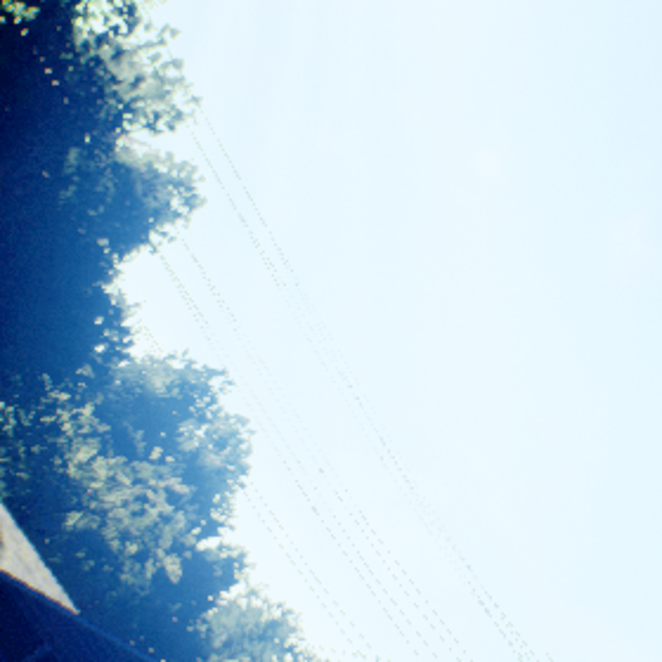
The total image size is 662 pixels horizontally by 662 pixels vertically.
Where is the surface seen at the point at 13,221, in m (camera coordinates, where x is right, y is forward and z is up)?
(-18.30, 49.75, 6.25)

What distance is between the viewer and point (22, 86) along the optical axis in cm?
5447

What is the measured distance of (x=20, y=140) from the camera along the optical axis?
54846 mm

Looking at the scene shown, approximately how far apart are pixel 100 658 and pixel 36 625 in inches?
85.4

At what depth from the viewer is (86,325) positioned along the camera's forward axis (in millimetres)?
67408

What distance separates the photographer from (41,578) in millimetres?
32197

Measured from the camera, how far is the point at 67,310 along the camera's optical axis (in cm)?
5893

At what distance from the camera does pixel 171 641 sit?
72.6m

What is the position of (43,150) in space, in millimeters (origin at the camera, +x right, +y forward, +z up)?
(-16891, 51030, 10765)

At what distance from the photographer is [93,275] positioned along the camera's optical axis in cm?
5669

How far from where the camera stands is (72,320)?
6317 cm

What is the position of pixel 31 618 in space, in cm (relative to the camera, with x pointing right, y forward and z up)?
(-869, 2404, -875)

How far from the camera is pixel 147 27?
62450 millimetres
